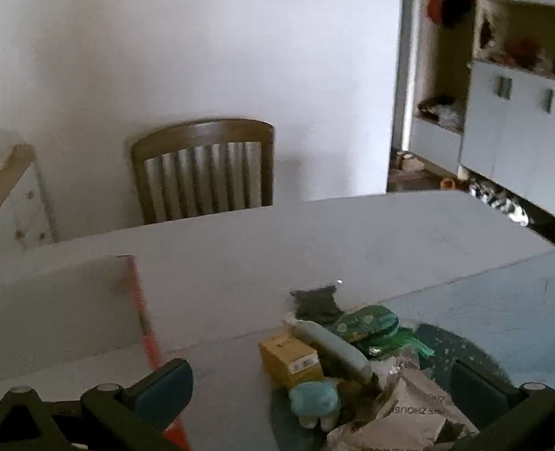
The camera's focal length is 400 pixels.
distance camera to the pale tabletop at pixel (380, 242):
58.1cm
yellow box position in the image:
(289, 359)
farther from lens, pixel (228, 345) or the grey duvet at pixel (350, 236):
No grey duvet visible
